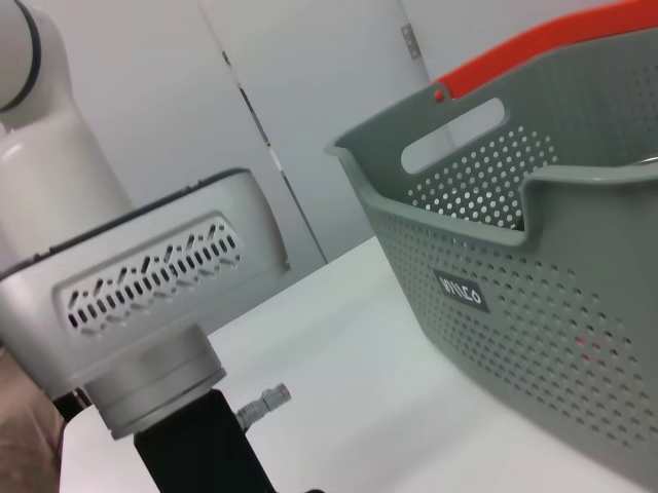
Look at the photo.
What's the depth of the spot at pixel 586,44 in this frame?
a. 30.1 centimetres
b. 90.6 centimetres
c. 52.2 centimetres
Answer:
c
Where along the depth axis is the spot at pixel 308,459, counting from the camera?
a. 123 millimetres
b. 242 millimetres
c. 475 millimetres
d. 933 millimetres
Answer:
c
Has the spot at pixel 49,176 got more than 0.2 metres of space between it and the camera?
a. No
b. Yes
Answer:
b
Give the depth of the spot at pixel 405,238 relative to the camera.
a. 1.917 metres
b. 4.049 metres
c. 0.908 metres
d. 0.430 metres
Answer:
d
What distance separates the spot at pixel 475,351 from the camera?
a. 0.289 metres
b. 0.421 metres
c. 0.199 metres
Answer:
b
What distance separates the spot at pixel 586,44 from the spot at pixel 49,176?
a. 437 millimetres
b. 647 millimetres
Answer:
a
